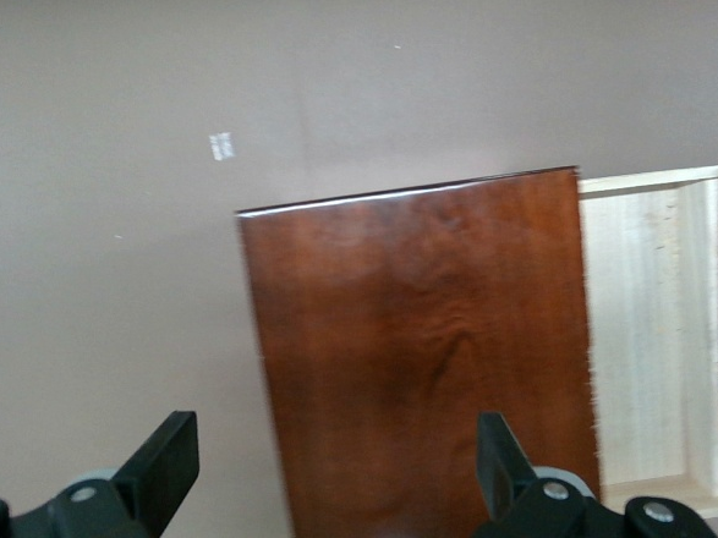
Input: How much left-right adjustment before the fingers are lined up with the drawer at pixel <652, 330> (centimetres)? No need to be exact.
Output: Looks like 29 cm right.
Input: Determine whether the box at pixel <414, 342> is within 40 cm of the end-effector fingertips.
Output: yes
